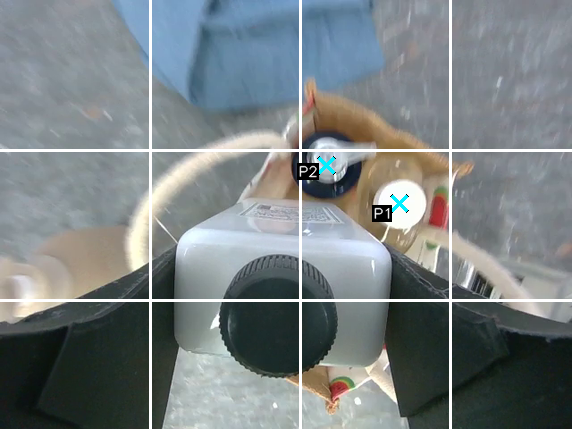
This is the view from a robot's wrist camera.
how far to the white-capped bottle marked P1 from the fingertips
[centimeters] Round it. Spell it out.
Ten centimetres.
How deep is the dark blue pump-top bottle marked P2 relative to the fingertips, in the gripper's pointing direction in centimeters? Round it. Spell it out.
Nine centimetres.
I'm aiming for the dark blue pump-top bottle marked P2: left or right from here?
Right.
